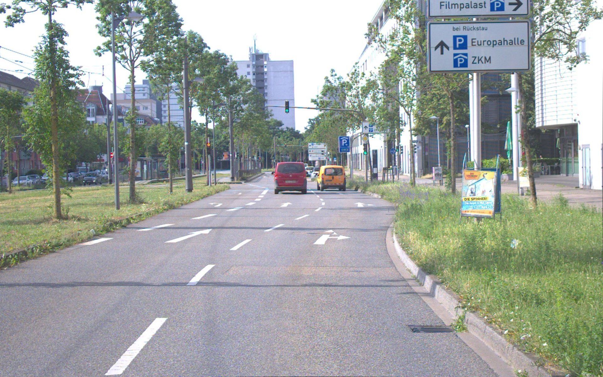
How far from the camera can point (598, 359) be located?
22.3ft

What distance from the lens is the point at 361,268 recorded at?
53.4ft

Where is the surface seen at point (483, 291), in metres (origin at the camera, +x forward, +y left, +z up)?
(11.31, -1.94, -1.11)

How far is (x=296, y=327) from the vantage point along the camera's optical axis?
1037 cm

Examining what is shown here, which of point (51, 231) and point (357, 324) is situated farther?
point (51, 231)

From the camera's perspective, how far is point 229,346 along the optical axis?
9.18 m

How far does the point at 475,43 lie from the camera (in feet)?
69.0

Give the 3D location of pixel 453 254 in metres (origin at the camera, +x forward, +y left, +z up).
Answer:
(15.03, -2.15, -0.97)

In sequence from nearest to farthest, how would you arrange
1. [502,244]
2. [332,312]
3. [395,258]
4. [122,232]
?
[332,312] → [502,244] → [395,258] → [122,232]

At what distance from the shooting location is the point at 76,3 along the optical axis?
90.0 ft

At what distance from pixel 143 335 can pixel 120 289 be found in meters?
3.61

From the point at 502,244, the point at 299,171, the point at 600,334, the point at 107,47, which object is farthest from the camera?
the point at 299,171

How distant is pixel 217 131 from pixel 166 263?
61879 millimetres

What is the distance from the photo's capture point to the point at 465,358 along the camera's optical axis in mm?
8687

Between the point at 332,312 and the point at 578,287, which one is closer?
the point at 578,287

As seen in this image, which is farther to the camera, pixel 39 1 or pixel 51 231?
pixel 39 1

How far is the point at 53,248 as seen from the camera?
62.2 ft

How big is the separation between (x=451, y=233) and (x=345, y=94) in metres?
59.3

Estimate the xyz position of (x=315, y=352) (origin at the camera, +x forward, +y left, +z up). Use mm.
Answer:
(8904, -134, -1382)

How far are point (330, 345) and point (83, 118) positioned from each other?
61.5ft

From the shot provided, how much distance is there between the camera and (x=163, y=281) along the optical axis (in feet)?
46.6

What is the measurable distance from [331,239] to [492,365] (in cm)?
1417

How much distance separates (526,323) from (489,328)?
2.03 ft
